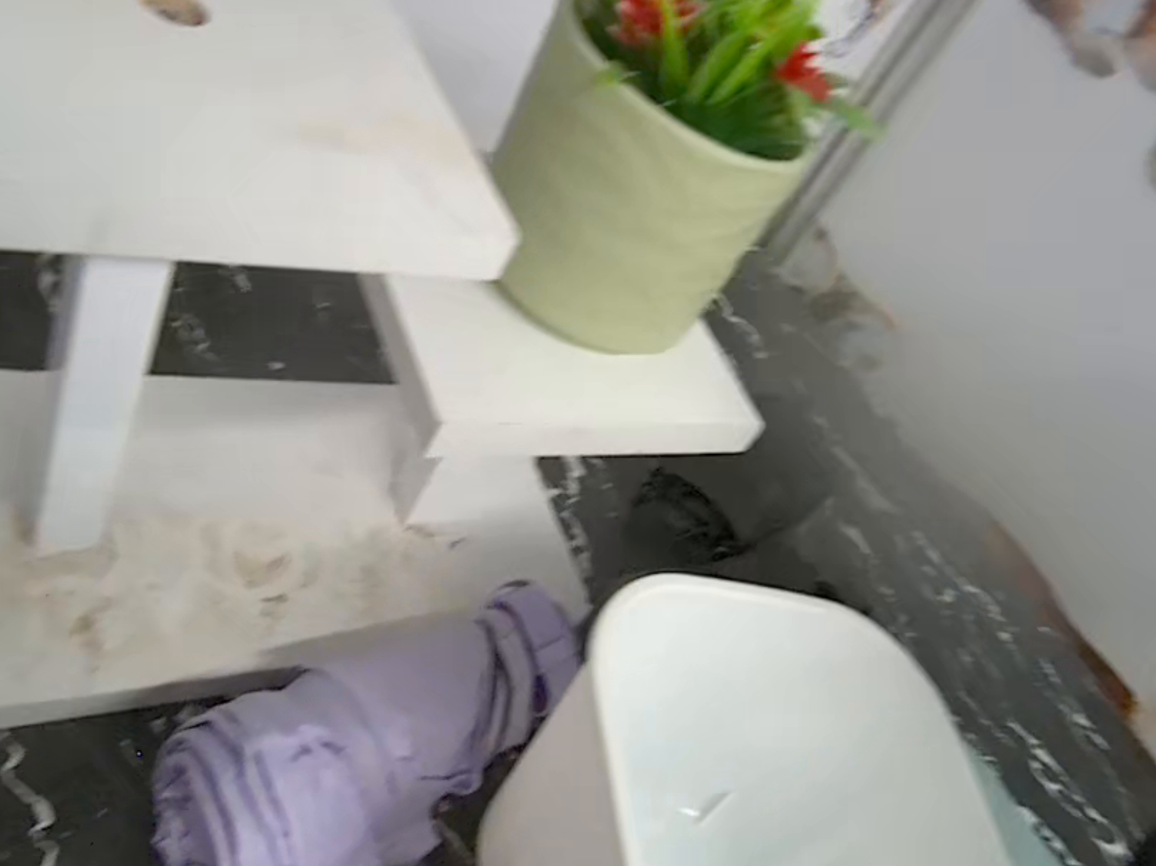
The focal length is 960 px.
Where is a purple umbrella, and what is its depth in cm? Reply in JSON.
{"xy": [298, 786], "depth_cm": 32.0}
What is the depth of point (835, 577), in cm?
62.6
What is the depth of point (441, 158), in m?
0.26
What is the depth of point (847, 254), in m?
0.88
